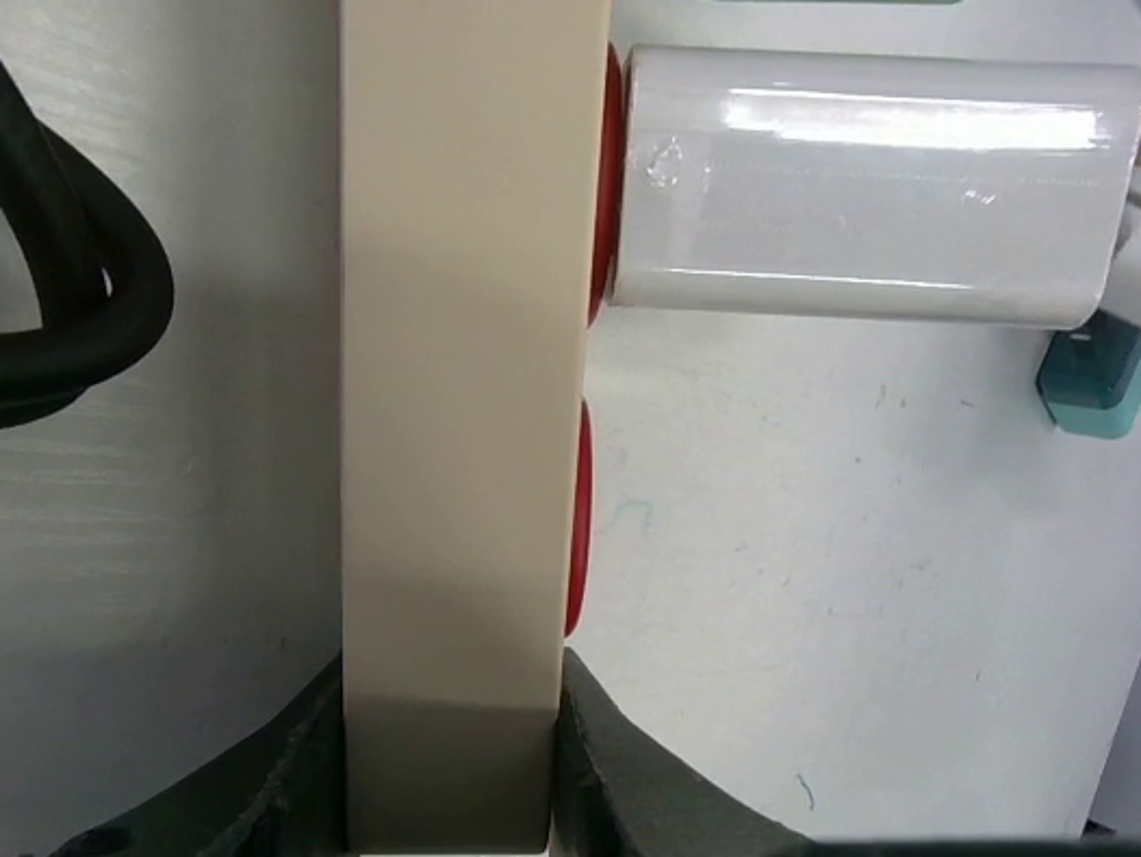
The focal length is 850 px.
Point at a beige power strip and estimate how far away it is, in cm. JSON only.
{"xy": [471, 90], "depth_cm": 8.6}
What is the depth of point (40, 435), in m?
0.109
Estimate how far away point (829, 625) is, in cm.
25.8
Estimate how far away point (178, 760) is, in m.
0.133
